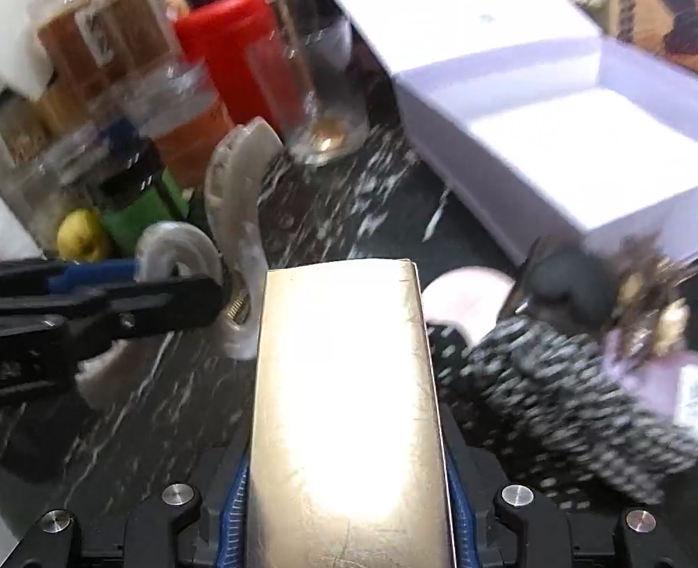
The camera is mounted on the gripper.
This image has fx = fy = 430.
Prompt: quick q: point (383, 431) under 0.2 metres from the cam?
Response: Yes.

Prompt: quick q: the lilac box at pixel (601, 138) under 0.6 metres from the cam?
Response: Yes.

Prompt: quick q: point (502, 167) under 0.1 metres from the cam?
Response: No.

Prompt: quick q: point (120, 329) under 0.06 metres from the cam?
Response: No.

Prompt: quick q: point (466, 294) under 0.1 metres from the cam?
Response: No.

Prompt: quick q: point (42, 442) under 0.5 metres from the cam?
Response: Yes.

